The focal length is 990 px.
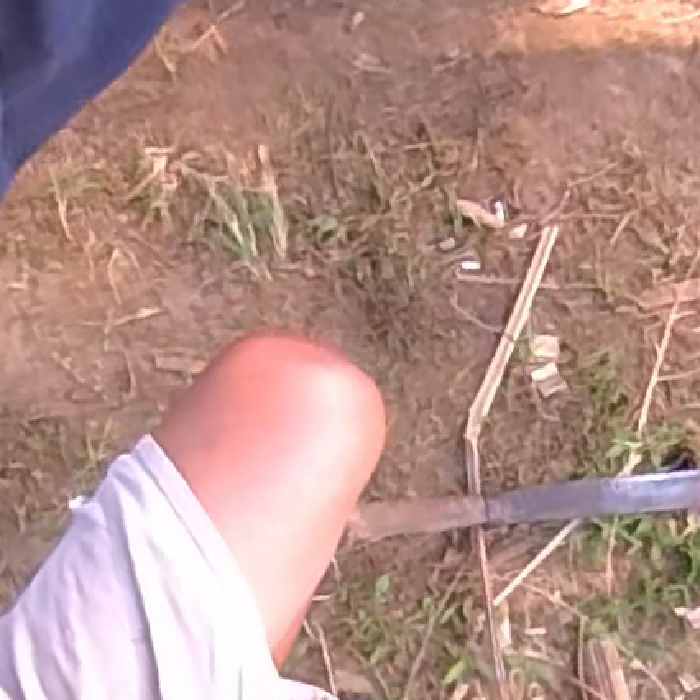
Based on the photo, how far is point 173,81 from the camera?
1.289 metres

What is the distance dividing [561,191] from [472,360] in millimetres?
265

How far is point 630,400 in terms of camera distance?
3.228ft

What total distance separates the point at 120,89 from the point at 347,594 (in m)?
0.693

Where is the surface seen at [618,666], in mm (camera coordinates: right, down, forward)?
(241, 282, 832)

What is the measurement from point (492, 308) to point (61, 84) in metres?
0.744

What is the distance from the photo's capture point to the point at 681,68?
4.152ft

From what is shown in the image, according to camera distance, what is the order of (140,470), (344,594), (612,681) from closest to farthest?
(140,470) → (612,681) → (344,594)

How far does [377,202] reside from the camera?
3.904ft

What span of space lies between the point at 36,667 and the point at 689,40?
1.134 m

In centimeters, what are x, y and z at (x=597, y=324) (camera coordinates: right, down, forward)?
(26.7, -2.6, 105.7)

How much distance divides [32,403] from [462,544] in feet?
1.511

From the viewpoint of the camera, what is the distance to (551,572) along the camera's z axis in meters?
0.914

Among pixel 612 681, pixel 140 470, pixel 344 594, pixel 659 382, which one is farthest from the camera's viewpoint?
pixel 659 382

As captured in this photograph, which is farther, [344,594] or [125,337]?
[125,337]

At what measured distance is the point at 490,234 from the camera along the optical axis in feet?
3.737

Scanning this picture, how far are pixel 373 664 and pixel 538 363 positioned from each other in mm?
353

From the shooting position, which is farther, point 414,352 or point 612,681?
point 414,352

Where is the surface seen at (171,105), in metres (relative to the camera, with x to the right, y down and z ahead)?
(-0.201, -0.274, 1.266)

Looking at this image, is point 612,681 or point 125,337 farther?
point 125,337

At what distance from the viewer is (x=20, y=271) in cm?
113.4

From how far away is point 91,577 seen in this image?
1.659 feet

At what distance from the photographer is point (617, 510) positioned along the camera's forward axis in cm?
91.5
